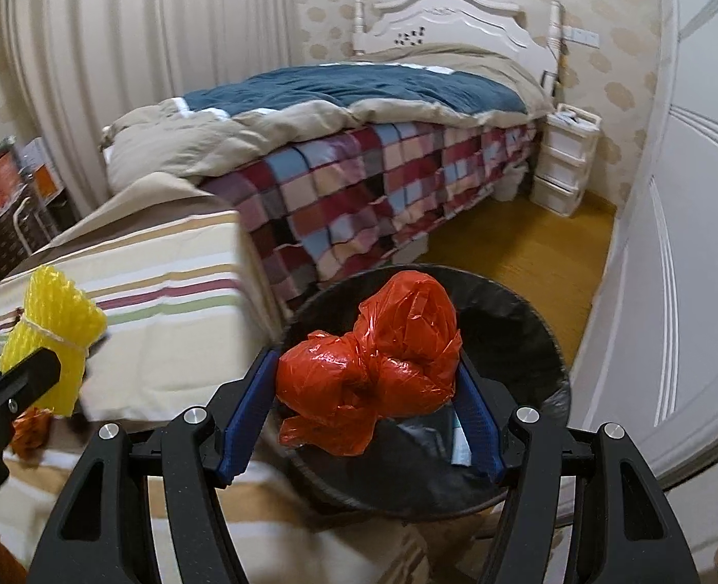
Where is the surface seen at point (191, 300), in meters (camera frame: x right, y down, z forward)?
(-0.134, 0.009, 0.230)

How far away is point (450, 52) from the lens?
1393 millimetres

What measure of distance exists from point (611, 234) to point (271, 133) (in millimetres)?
1796

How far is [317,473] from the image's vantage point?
21.2 centimetres

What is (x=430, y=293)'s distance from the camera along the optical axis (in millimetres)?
102

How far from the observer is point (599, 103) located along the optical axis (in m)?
1.17

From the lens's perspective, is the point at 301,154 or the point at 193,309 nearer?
the point at 193,309

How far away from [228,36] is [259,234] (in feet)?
6.55

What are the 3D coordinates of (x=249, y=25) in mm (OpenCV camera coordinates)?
(-776, -1831, 1526)

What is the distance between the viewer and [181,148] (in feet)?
1.33

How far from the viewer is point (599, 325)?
0.73m

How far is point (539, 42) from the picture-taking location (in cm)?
117.7

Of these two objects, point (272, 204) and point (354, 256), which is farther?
point (354, 256)

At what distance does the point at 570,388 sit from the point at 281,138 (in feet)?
1.77

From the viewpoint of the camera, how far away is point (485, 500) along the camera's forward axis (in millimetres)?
178

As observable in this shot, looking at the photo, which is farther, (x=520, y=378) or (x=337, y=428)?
(x=520, y=378)

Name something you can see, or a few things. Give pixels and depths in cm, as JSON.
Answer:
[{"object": "crumpled red plastic bag", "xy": [370, 359], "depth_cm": 10.6}, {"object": "black-lined trash bin", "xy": [542, 333], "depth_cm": 27.9}]

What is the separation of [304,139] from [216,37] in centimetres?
185.1
